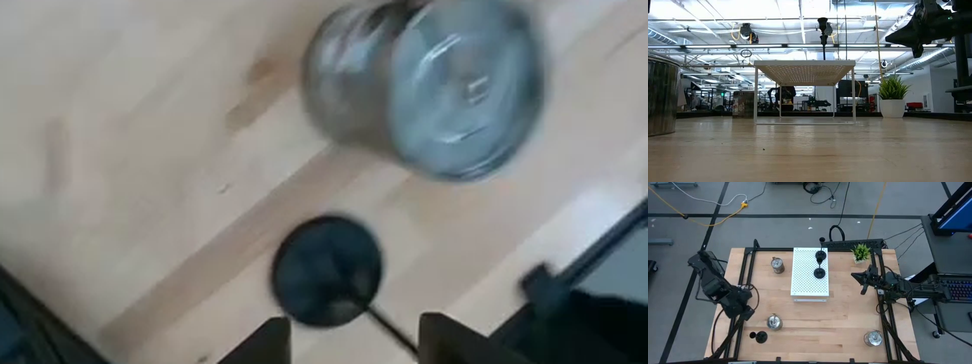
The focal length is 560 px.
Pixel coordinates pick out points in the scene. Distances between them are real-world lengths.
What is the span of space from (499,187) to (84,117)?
0.808ft

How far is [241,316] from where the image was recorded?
307 mm

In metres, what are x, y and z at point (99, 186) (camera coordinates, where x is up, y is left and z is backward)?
(-0.002, 0.106, -0.260)

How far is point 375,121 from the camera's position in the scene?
0.228 metres

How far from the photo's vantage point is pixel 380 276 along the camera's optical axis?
0.333 m

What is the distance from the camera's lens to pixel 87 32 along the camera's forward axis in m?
0.245

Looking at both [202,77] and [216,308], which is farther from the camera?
[216,308]

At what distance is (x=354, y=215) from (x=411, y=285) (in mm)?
65

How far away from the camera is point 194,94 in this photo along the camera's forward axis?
0.886 ft

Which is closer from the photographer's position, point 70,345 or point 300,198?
point 70,345

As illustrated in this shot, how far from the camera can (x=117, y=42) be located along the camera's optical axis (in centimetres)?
25.1

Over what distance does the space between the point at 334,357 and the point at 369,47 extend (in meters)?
0.197

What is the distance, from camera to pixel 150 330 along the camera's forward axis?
0.940ft

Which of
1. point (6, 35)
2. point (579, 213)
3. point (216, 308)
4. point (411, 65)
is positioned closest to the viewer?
point (411, 65)

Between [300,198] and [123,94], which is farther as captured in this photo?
[300,198]

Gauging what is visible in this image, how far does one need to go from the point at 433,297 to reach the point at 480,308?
4.2 centimetres

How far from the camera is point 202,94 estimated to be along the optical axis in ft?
0.890

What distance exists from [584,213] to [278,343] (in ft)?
1.184

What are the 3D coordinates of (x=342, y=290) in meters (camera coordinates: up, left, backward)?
(-0.063, -0.010, -0.322)

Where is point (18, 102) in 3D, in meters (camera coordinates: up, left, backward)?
(0.034, 0.132, -0.240)

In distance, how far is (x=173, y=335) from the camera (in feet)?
0.960

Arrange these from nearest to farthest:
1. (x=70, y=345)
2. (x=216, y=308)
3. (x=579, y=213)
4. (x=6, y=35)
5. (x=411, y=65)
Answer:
(x=411, y=65) → (x=6, y=35) → (x=70, y=345) → (x=216, y=308) → (x=579, y=213)

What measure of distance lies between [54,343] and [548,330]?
32.8 cm
